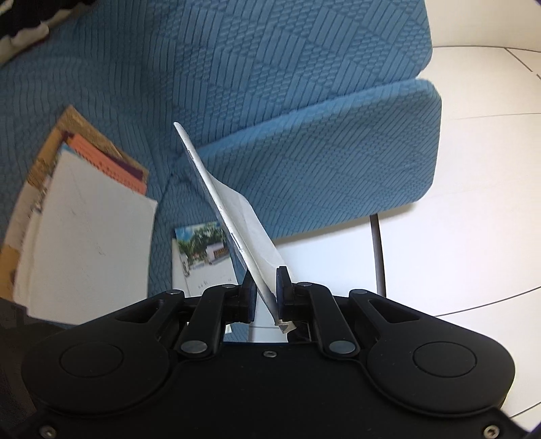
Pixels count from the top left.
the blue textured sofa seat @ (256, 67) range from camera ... 34.0 centimetres.
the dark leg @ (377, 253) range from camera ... 66.2 centimetres.
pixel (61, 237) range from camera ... 19.5 centimetres.
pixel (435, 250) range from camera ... 57.8 centimetres.
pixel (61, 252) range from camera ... 19.3 centimetres.
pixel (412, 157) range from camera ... 45.8 centimetres.
